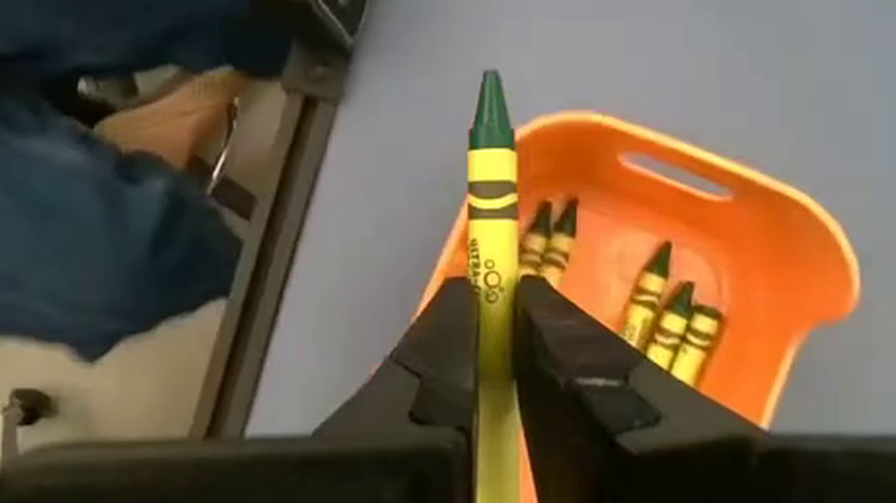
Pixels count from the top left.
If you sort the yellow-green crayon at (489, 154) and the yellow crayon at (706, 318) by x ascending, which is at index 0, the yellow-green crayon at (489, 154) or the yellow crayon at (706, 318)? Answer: The yellow-green crayon
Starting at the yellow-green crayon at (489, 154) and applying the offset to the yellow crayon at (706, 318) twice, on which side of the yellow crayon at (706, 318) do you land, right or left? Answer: Right
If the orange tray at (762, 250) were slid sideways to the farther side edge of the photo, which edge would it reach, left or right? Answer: Left
